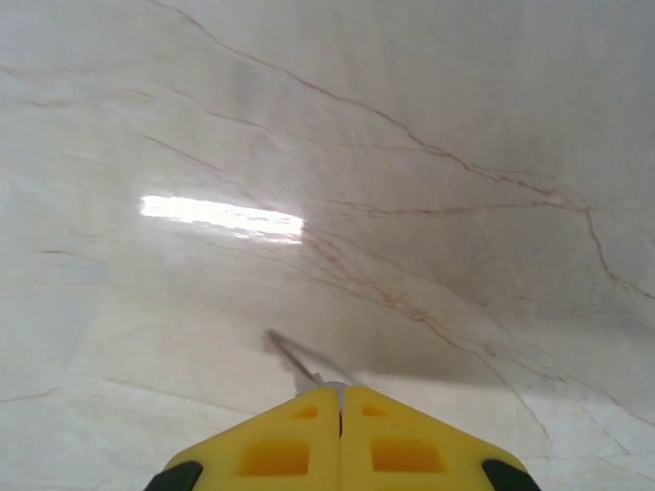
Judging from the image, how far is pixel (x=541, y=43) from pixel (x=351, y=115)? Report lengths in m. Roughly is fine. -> 0.03 m.
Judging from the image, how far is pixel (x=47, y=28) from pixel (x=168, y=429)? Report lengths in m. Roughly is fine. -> 0.10 m.
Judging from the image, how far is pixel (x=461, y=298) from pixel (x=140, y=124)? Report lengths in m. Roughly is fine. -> 0.07 m.
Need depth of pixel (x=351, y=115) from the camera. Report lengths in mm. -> 79 mm.
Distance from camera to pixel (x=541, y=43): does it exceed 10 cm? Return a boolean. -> False
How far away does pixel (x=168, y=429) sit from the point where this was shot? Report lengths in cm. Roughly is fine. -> 13 cm.
